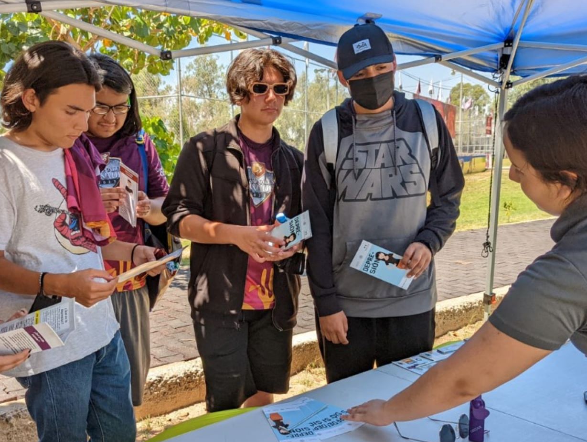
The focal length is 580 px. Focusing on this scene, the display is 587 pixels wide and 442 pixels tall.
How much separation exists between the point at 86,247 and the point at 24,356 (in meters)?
0.50

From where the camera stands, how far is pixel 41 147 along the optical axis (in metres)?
1.75

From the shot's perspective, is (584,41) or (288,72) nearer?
(288,72)

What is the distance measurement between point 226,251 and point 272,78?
741 mm

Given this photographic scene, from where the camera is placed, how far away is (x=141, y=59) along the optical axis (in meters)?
4.62

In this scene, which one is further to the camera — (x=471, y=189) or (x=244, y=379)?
(x=471, y=189)

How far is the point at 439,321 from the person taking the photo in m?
5.27

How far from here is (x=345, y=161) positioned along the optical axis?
2348mm

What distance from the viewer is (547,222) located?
13.6 metres

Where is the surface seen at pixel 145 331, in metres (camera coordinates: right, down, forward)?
(-0.71, 0.53, 2.70)

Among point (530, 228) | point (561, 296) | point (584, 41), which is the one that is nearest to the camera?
point (561, 296)

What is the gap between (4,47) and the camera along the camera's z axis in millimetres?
4059

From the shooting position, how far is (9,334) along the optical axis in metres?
1.34

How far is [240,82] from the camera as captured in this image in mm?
2406

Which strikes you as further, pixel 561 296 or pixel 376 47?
pixel 376 47

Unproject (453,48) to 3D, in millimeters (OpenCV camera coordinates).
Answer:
(1075, -1163, 4029)

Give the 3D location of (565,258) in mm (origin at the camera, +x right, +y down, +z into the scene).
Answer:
(547, 77, 1192)

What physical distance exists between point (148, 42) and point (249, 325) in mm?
3033

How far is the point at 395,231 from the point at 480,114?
2452cm

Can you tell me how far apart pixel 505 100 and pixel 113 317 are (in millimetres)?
3337

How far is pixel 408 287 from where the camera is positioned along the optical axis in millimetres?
2257

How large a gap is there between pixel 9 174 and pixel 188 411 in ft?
7.78

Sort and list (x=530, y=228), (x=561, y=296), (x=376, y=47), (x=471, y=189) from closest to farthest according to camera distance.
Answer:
(x=561, y=296) → (x=376, y=47) → (x=530, y=228) → (x=471, y=189)
